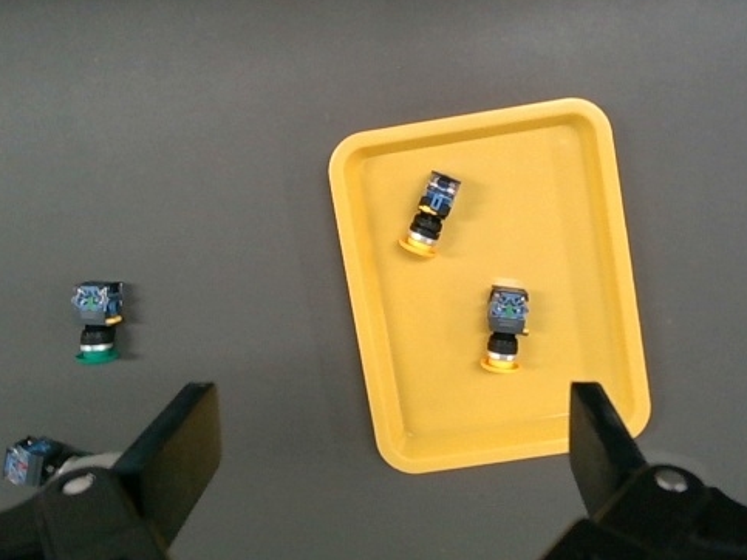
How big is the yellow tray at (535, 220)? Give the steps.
Physical span ≈ 33.5 cm
Edge pixels: (464, 116), (520, 458)
Span in pixels = √((520 - 464)² + (458 - 116)²) = 347 px
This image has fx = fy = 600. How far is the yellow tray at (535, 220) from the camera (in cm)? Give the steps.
Depth = focal length · physical span / span in pixels = 600 · 33.5 / 347 = 57.9 cm
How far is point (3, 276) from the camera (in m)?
0.615
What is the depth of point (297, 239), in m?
0.599
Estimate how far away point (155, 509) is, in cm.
11.7
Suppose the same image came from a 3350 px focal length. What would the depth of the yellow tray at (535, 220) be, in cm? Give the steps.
Depth = focal length · physical span / span in pixels = 3350 · 33.5 / 347 = 323.4 cm
